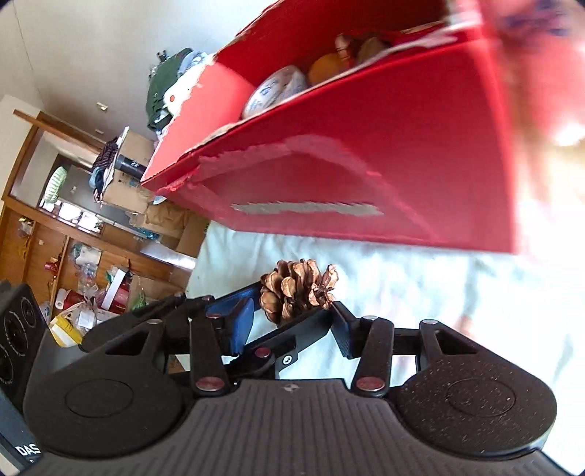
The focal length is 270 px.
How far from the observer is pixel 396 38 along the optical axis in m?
0.169

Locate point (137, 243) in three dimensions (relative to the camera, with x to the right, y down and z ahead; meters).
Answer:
(-2.064, 0.057, 3.222)

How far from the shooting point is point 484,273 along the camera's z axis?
114mm

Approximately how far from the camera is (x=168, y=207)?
3.755ft

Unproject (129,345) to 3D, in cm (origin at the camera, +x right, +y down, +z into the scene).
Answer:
(-5.2, 3.4, 7.0)

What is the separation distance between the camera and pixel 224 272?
0.310m

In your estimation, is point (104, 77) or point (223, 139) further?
point (104, 77)

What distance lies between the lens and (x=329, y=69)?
0.690 ft

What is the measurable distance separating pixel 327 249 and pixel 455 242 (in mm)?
101

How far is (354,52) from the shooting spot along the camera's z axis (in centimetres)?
19.8

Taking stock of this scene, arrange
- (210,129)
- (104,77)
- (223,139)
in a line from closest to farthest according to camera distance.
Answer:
(223,139) → (210,129) → (104,77)

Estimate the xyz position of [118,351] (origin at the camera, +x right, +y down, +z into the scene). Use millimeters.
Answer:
(-53, 34, 65)

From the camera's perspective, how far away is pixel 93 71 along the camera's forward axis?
0.871 meters

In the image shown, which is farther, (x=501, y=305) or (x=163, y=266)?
(x=163, y=266)

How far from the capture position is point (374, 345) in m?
0.074

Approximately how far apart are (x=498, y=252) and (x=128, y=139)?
4.278ft

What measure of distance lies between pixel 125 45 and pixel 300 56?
0.965 m

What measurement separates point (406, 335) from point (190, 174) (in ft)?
0.440

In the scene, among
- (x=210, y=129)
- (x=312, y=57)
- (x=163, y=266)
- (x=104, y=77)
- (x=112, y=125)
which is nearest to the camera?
(x=312, y=57)

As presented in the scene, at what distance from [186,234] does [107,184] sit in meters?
0.450

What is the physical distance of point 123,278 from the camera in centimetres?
184.7

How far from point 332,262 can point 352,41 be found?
19.5 cm

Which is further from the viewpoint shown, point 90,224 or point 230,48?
point 90,224
